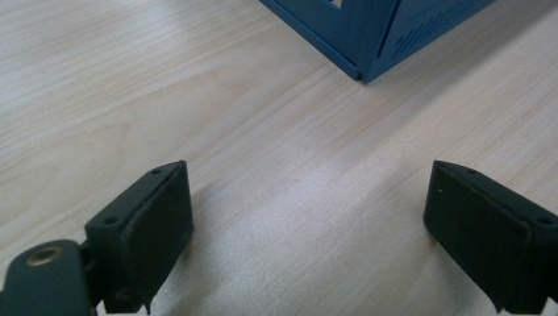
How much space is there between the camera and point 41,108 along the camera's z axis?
12.8cm

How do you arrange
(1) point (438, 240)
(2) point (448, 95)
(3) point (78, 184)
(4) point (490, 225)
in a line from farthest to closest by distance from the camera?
(2) point (448, 95) → (3) point (78, 184) → (1) point (438, 240) → (4) point (490, 225)

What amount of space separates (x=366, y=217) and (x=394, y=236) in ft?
0.04

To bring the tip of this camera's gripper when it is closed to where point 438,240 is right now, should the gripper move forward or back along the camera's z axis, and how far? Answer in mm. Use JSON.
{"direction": "back", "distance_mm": 25}

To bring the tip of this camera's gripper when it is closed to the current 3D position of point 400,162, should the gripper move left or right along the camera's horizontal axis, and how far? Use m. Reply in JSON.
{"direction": "right", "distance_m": 0.039}

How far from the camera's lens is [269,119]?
0.410 feet

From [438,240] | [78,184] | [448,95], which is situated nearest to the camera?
[438,240]

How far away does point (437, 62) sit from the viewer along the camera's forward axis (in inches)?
5.53

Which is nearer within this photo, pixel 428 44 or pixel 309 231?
pixel 309 231

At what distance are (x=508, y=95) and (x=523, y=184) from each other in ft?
0.15

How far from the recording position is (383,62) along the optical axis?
0.416 feet

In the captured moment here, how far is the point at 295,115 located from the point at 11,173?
11.7cm

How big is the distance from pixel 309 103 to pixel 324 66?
0.02 metres

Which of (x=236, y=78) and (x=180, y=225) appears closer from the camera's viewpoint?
(x=180, y=225)

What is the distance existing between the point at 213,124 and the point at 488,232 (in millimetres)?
102

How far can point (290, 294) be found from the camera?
0.09m

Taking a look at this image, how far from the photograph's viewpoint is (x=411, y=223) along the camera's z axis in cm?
10.3

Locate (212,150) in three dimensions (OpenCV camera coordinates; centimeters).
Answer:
(-2.7, -0.3, 11.8)

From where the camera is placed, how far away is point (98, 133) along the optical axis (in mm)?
122

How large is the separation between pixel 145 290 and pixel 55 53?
0.14 metres

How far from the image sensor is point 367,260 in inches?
3.83

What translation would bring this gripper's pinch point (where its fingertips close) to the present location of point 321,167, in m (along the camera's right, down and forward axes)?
(0.007, -0.004, 0.000)

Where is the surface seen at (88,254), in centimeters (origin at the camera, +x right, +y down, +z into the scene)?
(-3.9, 2.0, 5.9)

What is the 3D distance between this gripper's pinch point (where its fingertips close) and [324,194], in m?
0.01

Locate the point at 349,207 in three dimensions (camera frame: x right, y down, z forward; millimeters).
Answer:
(26, 18, 106)

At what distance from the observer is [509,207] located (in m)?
0.06
